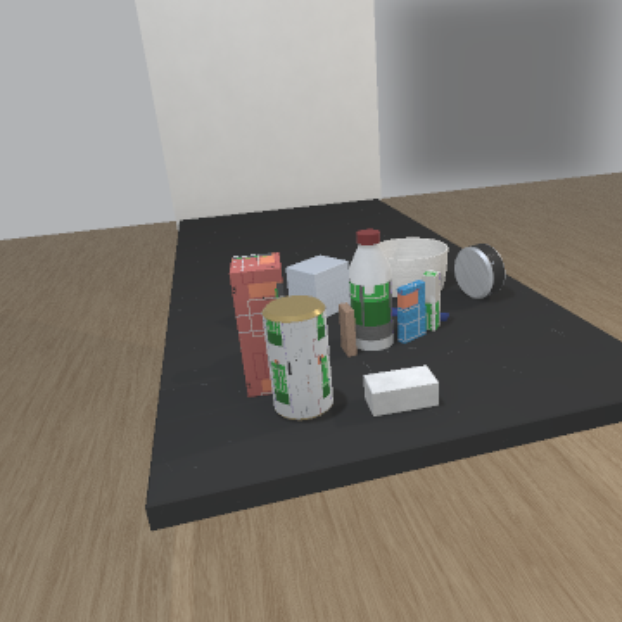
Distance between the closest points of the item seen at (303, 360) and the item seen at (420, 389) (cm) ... 3.6
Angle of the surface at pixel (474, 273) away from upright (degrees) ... 0
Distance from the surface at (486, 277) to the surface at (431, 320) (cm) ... 13.4
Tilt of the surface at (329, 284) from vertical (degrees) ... 0
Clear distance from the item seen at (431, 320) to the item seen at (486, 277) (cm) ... 10.7
